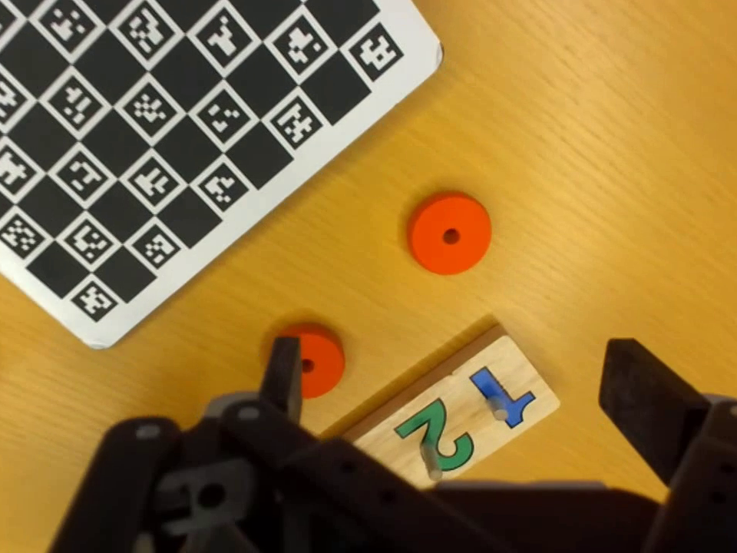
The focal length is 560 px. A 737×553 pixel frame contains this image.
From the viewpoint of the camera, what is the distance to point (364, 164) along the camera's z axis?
0.802 ft

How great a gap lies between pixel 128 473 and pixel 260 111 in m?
0.16

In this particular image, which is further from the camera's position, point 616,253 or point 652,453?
point 616,253

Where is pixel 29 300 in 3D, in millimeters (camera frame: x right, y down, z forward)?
(-154, 11, 251)

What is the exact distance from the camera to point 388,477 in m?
0.09

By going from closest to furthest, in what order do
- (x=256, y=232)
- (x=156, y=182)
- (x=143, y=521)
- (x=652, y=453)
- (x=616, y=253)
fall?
(x=143, y=521)
(x=652, y=453)
(x=156, y=182)
(x=256, y=232)
(x=616, y=253)

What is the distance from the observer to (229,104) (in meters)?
0.22

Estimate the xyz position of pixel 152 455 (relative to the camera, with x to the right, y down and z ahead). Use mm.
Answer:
(-38, 32, 99)

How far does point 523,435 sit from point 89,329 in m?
0.23

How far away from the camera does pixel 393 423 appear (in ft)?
0.92

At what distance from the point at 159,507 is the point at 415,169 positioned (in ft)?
0.61

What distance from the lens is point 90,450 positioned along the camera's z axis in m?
0.28

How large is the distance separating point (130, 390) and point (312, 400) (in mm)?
90

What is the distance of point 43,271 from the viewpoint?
0.784 ft

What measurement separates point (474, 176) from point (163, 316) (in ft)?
0.51

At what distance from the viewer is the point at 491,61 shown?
0.23 m

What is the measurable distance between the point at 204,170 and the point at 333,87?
0.06m

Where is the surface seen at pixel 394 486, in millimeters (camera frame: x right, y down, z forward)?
(4, 33, 87)

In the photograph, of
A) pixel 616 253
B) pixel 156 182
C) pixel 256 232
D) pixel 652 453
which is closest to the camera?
pixel 652 453

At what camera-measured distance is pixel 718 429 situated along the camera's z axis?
0.365 ft

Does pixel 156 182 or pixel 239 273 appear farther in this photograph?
pixel 239 273

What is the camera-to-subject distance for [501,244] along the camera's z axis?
0.866 feet

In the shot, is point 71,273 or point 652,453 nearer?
point 652,453
